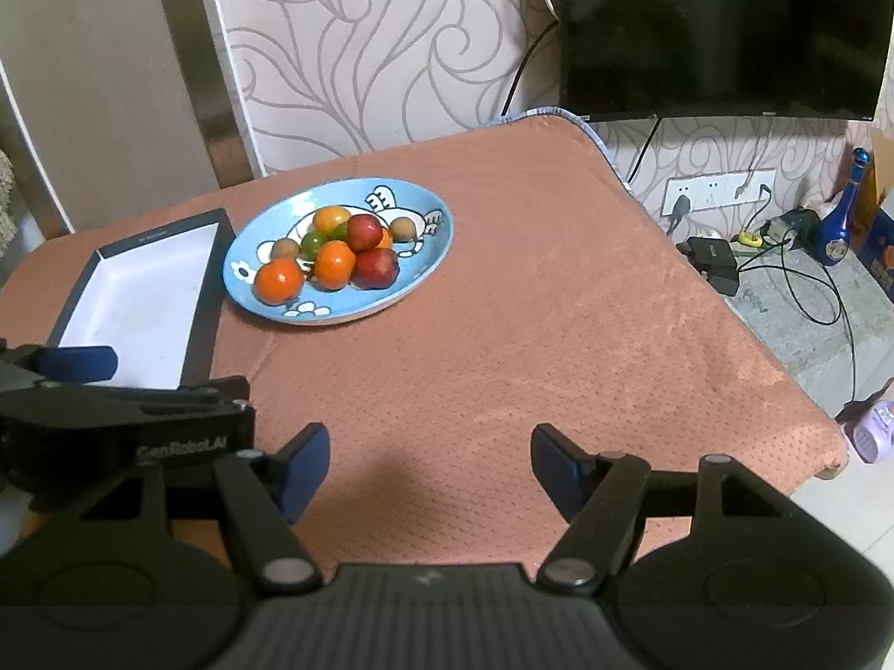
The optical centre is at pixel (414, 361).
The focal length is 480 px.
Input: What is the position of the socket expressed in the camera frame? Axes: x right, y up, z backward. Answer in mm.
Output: (606, 272, -897)
